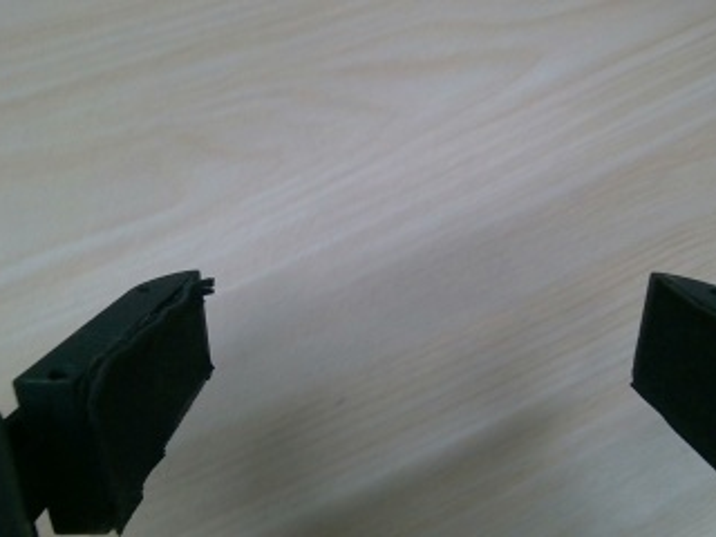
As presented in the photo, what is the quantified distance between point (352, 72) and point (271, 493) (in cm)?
13.0

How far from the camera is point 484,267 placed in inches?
5.29

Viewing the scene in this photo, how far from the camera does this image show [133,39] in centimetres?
17.3

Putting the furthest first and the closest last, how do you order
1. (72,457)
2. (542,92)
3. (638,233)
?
(542,92) > (638,233) > (72,457)

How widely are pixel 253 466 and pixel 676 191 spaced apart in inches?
5.60

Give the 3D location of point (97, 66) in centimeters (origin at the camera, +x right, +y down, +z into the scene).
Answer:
(-8.9, -6.9, 16.9)

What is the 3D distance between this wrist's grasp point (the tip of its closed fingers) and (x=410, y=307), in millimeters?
18

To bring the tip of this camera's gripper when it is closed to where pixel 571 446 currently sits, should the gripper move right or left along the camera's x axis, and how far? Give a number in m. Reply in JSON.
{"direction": "right", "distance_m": 0.037}

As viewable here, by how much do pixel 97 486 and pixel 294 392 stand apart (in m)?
0.06

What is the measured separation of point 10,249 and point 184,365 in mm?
94

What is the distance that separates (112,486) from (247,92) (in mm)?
130

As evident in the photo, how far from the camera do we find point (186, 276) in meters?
0.09

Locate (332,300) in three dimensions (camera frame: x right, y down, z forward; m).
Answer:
(-0.007, 0.009, 0.132)

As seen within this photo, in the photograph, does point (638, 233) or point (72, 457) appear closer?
point (72, 457)

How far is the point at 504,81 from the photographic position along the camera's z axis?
0.528 feet

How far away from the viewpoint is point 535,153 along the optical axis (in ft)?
0.49

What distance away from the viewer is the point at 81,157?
0.504 feet

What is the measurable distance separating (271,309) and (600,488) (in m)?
0.09

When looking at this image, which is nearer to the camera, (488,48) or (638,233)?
(638,233)

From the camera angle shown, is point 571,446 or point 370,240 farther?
point 370,240

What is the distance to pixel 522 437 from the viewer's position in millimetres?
116

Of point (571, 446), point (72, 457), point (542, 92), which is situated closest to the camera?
point (72, 457)

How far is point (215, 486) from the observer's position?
4.50 inches

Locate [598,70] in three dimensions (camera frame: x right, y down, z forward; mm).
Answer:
(82, -68, 162)

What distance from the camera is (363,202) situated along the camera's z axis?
0.472 feet

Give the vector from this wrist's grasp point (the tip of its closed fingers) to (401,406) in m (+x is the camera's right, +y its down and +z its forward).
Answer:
(-0.004, 0.027, 0.007)

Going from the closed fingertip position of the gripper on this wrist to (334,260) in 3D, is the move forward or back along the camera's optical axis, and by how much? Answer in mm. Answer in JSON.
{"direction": "forward", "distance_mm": 24}
